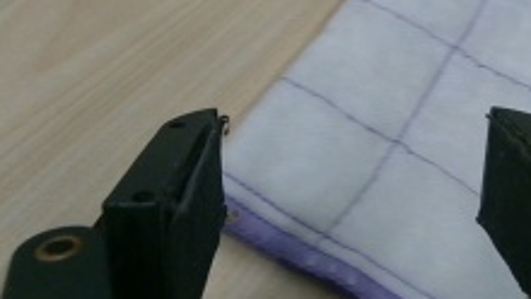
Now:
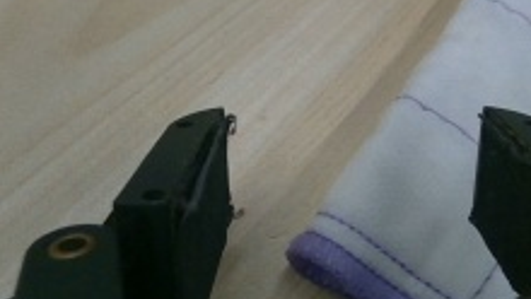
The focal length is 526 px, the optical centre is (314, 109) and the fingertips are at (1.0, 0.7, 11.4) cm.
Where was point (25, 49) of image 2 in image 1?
out of view
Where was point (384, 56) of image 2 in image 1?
[283, 56]
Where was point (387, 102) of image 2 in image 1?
[269, 86]
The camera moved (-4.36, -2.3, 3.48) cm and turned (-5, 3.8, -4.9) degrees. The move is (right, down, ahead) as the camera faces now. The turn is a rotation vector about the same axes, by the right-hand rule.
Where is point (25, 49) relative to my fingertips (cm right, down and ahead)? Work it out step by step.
Match in image 1: out of view, so can't triangulate
Depth ≈ 13.2 cm
Right of the camera = (x − centre x) × depth ÷ focal length = (25 − 314) × 13.2 ÷ 526 = -7.3 cm
Down from the camera = (y − centre y) × depth ÷ focal length = (49 − 109) × 13.2 ÷ 526 = -1.5 cm
From the fingertips = (right, down, depth) − fingertips = (-7.3, -1.5, 13.2) − (1.0, 0.7, 11.4) = (-8.3, -2.2, 1.8) cm
Would the fingertips close on that exact spot? no
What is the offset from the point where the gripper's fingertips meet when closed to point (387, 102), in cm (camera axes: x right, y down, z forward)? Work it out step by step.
Match in image 1: (269, 86)
Lens distortion: small
With the camera's turn undone = (269, 86) rotated by (5, -3.8, 4.9) degrees = (237, 34)
Parallax in x = 237 − 387 = -150 px
Pixels from centre = 237 − 314 = -77 px
Depth = (focal length × move right − pixels from centre × move ahead) ÷ parallax = (526 × (-4.36) − (-77) × 3.48) ÷ (-150) = (-2293.36 − (-267.96)) ÷ (-150) = -2025.4 ÷ (-150) = 13.5 cm
Right of the camera = (x − centre x) × depth ÷ focal length = (387 − 314) × 13.5 ÷ 526 = 1.9 cm
Down from the camera = (y − centre y) × depth ÷ focal length = (102 − 109) × 13.5 ÷ 526 = -0.2 cm
From the fingertips = (right, down, depth) − fingertips = (1.9, -0.2, 13.5) − (1.0, 0.7, 11.4) = (0.9, -0.9, 2.1) cm
Would the fingertips close on that exact spot? no
